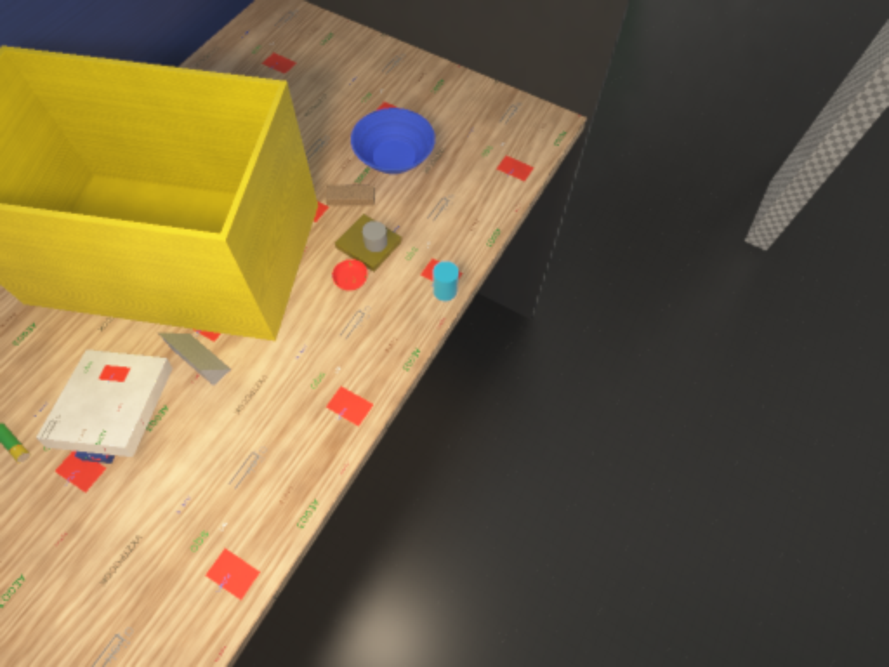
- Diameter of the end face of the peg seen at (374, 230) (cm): 3.8
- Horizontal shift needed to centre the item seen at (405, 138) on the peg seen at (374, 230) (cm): 20.0
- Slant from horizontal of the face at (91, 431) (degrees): 10
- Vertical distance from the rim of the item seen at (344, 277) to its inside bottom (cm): 1.3
